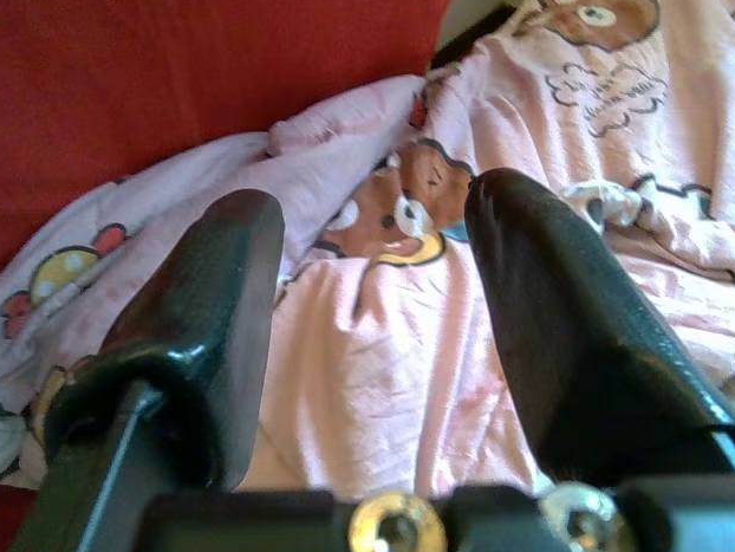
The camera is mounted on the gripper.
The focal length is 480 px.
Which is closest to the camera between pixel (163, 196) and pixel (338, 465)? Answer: pixel (338, 465)
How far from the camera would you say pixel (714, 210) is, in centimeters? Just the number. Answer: 45.1
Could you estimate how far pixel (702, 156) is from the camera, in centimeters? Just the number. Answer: 49.9
